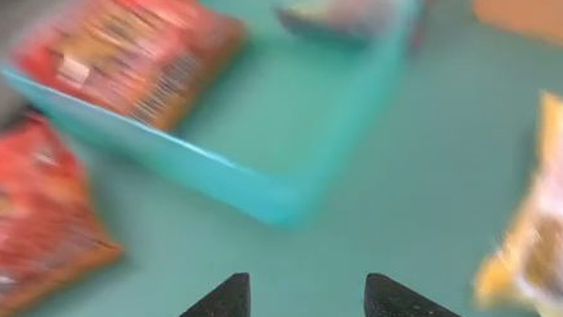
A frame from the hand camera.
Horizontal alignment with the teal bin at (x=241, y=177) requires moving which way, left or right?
Confirmed: left.
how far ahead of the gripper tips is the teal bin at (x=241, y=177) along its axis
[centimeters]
I'd say 12.1 cm.
